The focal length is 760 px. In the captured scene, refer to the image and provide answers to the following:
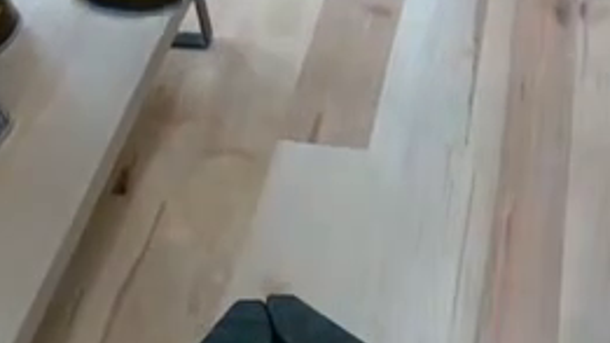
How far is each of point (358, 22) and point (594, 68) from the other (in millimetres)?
119

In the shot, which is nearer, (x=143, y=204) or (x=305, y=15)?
(x=143, y=204)

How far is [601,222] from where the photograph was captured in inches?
13.21

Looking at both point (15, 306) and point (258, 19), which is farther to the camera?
point (258, 19)

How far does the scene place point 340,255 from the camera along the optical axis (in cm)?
33.5

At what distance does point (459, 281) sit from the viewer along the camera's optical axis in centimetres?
32.3

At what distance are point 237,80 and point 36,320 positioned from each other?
0.582ft

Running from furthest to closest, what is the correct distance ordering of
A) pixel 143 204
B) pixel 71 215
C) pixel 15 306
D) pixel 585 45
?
pixel 585 45
pixel 143 204
pixel 71 215
pixel 15 306

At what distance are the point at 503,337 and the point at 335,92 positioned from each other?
0.15 m

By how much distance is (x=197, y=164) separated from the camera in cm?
37.4

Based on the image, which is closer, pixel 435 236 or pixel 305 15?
pixel 435 236

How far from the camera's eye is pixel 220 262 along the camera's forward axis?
1.108ft

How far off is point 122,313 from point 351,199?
116 millimetres

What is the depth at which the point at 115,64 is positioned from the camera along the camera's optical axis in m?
0.36

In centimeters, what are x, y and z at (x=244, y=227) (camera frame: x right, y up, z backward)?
(-2.9, -2.6, -34.8)

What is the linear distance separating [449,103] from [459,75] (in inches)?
0.75

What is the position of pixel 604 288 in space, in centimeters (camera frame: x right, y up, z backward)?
(11.6, -4.6, -31.7)

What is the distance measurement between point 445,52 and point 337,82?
0.06m

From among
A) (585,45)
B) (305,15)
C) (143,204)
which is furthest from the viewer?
(305,15)

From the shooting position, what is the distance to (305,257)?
33.5 cm

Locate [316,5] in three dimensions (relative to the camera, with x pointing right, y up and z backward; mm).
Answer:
(5, 93, -438)

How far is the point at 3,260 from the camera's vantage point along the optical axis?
0.29 m

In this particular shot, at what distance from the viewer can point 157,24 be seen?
0.37 meters
